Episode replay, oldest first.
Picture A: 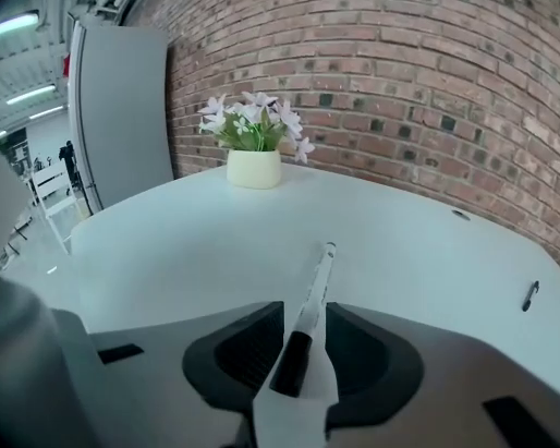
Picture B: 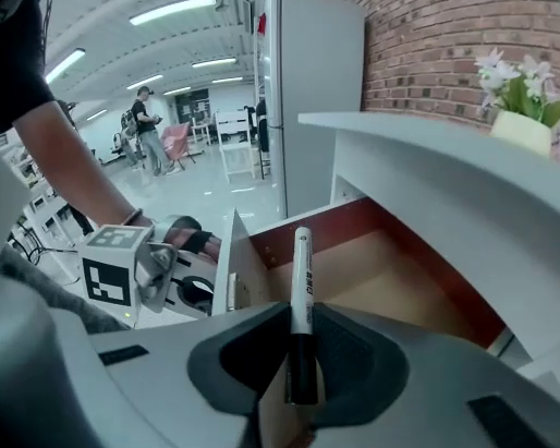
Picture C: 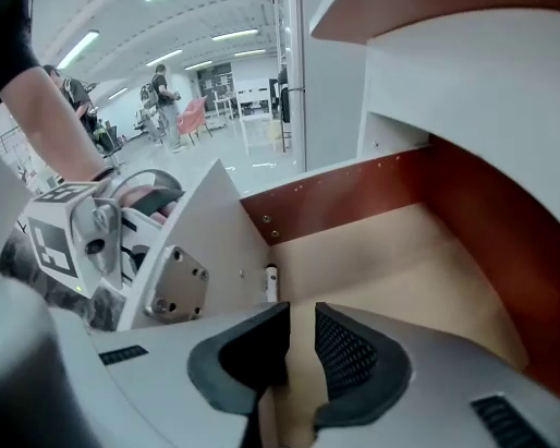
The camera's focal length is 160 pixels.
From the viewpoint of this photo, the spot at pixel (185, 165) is 2216 millimeters away.
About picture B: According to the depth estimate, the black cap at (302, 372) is 79 millimeters from the camera.
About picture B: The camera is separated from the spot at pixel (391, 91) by 629 millimeters.
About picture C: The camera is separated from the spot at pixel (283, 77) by 1521 millimeters.
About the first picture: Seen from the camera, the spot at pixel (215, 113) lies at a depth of 308 millimeters.
